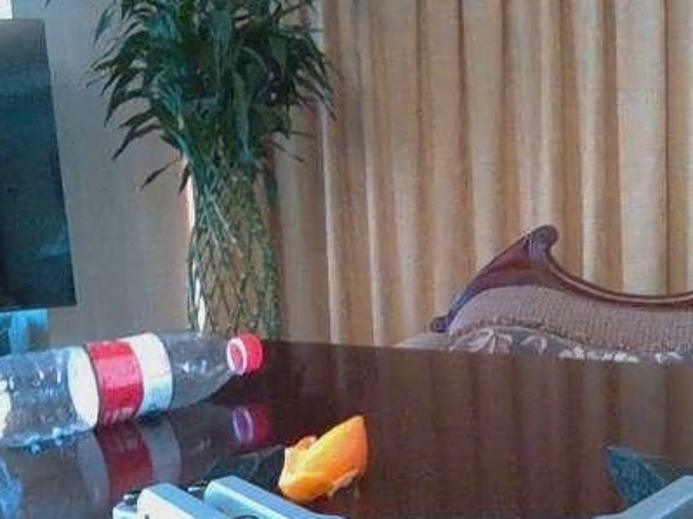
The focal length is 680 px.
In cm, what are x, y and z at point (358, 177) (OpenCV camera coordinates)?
(5.4, -32.2, 274.2)

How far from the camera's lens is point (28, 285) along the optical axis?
2376mm

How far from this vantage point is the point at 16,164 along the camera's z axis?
235.6 centimetres

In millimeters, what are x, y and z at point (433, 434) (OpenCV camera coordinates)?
(58, 116, 441)

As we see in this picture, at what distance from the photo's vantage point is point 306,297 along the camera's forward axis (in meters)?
2.921

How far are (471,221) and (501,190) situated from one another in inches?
6.48

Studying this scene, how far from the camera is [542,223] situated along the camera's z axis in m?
2.302

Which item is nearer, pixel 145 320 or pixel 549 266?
pixel 549 266

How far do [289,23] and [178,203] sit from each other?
99.2cm

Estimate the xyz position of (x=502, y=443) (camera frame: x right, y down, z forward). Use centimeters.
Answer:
(9.7, 11.5, 41.1)

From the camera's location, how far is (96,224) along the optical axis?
2.809 meters

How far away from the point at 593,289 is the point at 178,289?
1.865 meters

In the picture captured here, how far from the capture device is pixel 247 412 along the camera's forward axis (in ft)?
1.731

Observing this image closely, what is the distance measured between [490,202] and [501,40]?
0.561m

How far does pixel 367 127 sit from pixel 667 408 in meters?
2.342

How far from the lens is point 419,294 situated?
105.03 inches

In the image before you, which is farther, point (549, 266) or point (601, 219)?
point (601, 219)

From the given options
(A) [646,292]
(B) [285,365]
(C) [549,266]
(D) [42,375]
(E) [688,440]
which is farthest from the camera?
(A) [646,292]

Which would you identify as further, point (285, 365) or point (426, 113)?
point (426, 113)

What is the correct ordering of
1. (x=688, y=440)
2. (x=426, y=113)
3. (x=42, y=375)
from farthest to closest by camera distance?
(x=426, y=113)
(x=42, y=375)
(x=688, y=440)

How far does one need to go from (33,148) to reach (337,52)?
1147 mm

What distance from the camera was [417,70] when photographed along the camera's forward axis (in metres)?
2.567

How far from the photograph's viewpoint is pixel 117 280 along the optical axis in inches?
113.62
